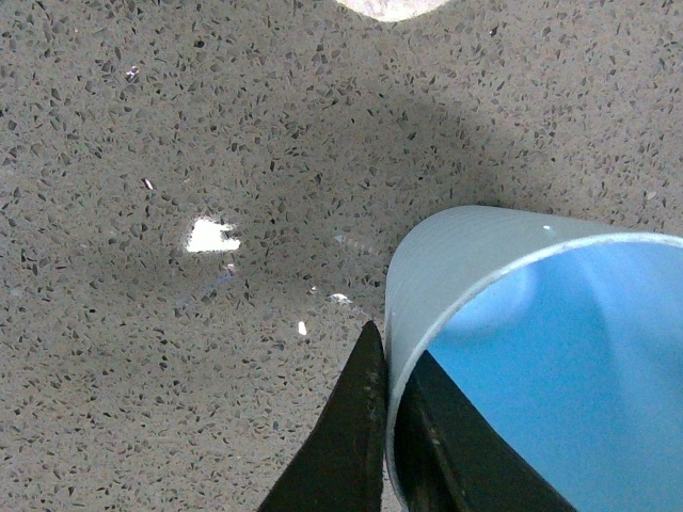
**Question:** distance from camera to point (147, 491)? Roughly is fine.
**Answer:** 160 mm

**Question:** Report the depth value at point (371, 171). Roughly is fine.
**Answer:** 145 mm

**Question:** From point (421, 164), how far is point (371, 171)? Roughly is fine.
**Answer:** 17 mm

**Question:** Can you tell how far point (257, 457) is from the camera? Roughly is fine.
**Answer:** 164 mm

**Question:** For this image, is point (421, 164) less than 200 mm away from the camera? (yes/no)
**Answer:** yes

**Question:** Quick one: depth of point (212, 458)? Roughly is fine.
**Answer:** 161 mm

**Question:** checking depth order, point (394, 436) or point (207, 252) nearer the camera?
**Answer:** point (394, 436)

